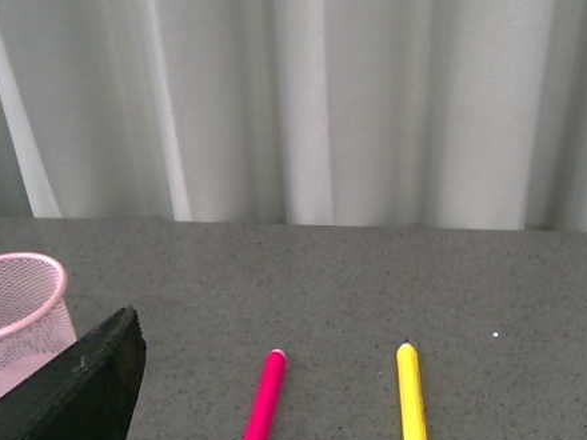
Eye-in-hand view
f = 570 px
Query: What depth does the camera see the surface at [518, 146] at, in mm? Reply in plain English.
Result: The camera is separated from the surface at [518, 146] by 563mm.
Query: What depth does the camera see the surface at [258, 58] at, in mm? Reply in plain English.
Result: The camera is separated from the surface at [258, 58] by 578mm.
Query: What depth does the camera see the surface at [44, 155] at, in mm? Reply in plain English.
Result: The camera is separated from the surface at [44, 155] by 625mm.
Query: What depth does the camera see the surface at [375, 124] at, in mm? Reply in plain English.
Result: The camera is separated from the surface at [375, 124] by 585mm.
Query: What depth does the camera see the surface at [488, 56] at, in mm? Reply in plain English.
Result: The camera is separated from the surface at [488, 56] by 519mm.
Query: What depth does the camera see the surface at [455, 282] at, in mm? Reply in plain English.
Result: The camera is separated from the surface at [455, 282] by 540mm.
